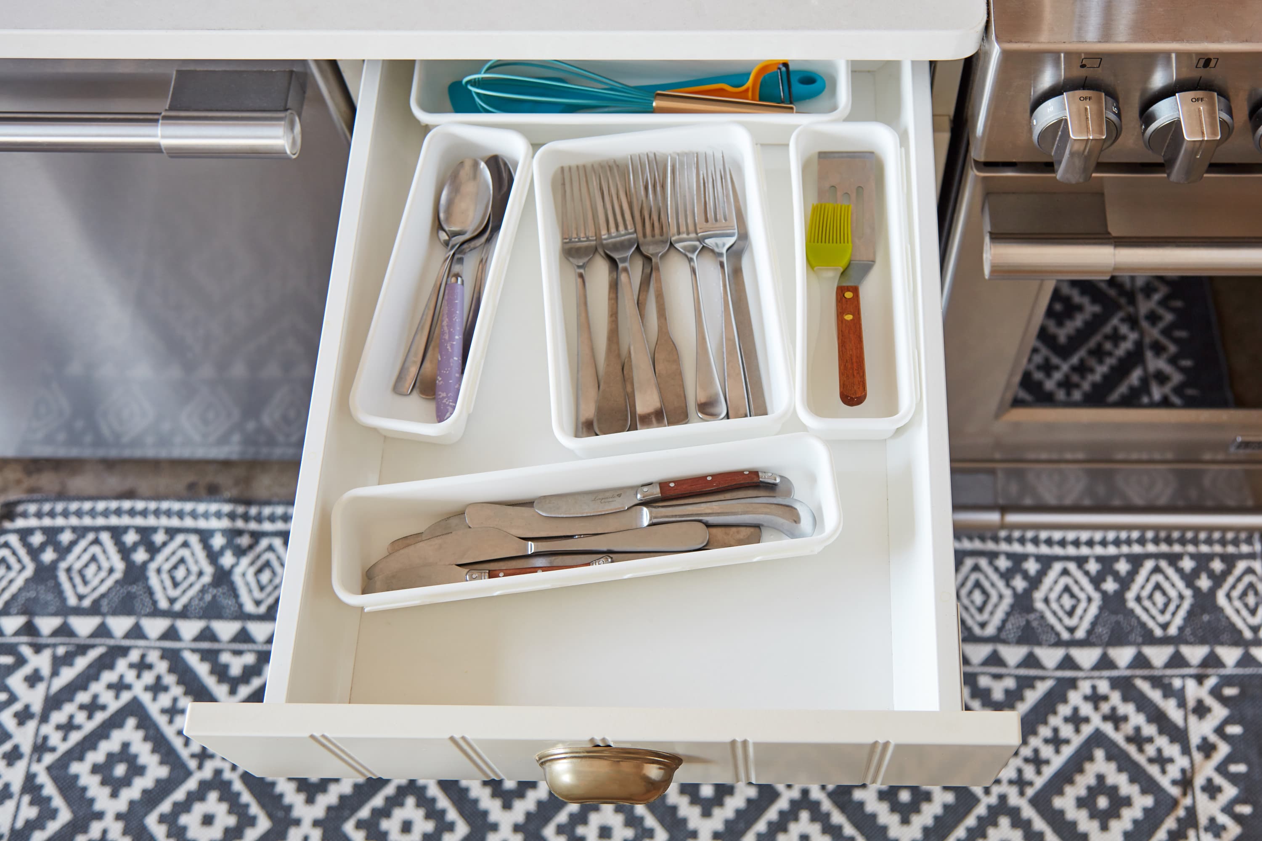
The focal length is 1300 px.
The vector from the narrow white tray seen at (530, 483) to the spot at pixel (894, 632) has a length of 254 millimetres.
From the lens, the narrow white tray seen at (530, 483) is about 844 millimetres away.
Measured in 3D, the distance from the teal handled tool seen at (617, 93) to the butter knife seen at (515, 545) is 350 millimetres.
